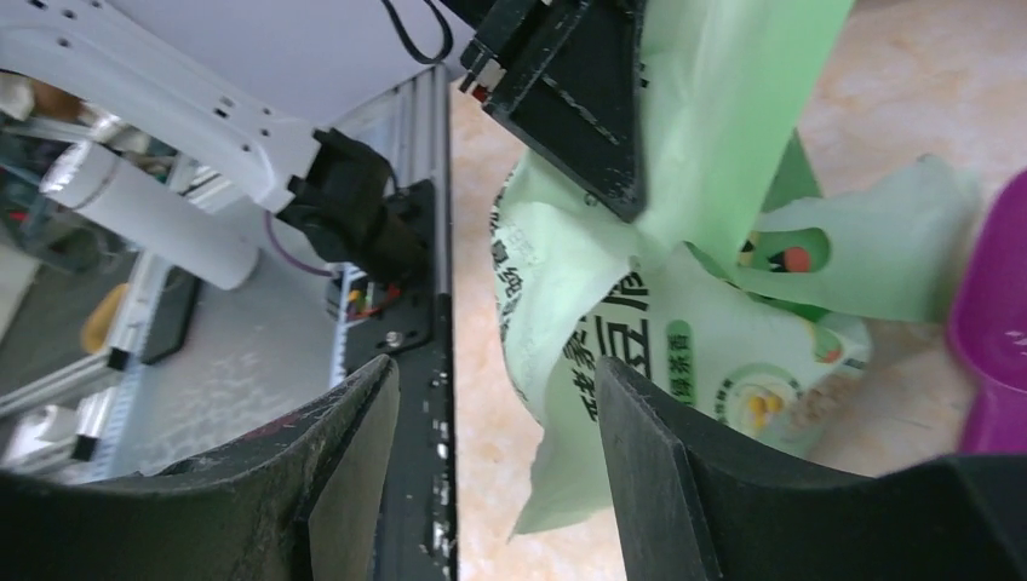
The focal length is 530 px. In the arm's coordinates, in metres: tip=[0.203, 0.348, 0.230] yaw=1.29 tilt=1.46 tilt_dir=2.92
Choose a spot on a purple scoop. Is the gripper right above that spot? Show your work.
Purple scoop: pixel (990, 311)
Going straight down, the gripper lands at: (536, 397)
Gap right in the picture ≈ 0.183 m
Gap up in the picture ≈ 0.072 m
Picture right, in the arm's axes = (cos(yaw), sin(yaw)) = (cos(1.29), sin(1.29)) = (0.277, 0.961)
Picture up, in the arm's axes = (-sin(yaw), cos(yaw)) = (-0.961, 0.277)
Move = gap right * picture right + gap up * picture up = 0.183 * (0.277, 0.961) + 0.072 * (-0.961, 0.277) = (-0.019, 0.196) m
New position = tip + move = (0.203, 0.348) + (-0.019, 0.196) = (0.184, 0.544) m
Distance to move = sqrt((-0.019)^2 + 0.196^2) = 0.197 m
Lined up (within 0.02 m)? 0.197 >= 0.02, so no
